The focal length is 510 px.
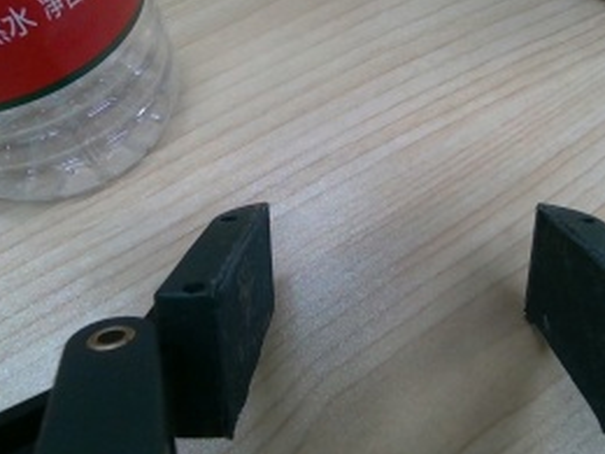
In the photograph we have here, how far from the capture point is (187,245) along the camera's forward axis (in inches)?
4.60

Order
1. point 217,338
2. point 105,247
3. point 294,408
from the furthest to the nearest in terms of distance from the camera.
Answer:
1. point 105,247
2. point 294,408
3. point 217,338

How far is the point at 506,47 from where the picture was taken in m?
0.140

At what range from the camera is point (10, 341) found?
0.359 feet

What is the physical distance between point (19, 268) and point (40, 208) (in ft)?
0.052

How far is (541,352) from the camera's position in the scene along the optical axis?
0.098 meters

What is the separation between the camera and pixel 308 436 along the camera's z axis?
95 millimetres

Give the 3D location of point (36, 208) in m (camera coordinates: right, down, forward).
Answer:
(-0.063, -0.004, 0.125)

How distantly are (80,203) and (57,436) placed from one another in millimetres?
83

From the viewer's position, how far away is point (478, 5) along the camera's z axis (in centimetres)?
15.0

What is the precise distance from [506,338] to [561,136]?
58mm

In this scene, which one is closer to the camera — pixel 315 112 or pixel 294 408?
pixel 294 408

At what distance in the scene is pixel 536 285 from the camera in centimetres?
8.8

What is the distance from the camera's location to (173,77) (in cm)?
13.1

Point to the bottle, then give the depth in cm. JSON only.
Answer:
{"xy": [10, 54], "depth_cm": 8.7}

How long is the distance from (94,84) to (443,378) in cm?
9.0

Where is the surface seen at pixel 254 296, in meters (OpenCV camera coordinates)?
(-0.007, 0.011, 0.083)

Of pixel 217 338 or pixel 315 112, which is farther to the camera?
pixel 315 112
